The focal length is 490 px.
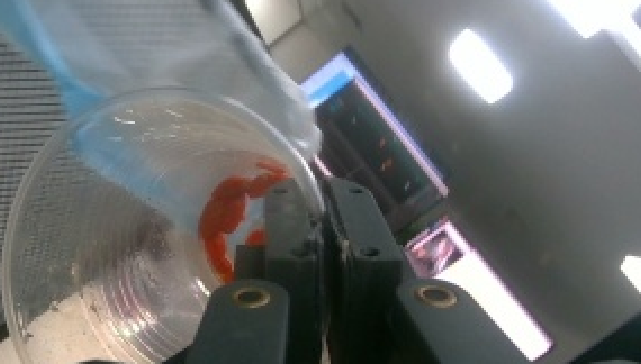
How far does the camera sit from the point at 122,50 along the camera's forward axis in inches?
6.77

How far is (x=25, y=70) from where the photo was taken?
184 millimetres

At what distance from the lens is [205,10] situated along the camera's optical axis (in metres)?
0.178

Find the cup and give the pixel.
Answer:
(129, 241)

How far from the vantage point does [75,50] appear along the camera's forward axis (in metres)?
0.162

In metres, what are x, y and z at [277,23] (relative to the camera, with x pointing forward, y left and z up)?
(4.272, 0.382, 1.389)

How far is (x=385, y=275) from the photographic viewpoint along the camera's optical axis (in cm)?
7.6

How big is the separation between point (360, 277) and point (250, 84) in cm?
13.8

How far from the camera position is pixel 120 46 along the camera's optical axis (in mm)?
171

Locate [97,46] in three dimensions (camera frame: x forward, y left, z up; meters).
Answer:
(0.167, 0.080, 0.049)

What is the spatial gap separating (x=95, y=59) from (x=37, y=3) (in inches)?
1.00

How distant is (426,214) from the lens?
1890 mm

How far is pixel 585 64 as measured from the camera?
117.70 inches
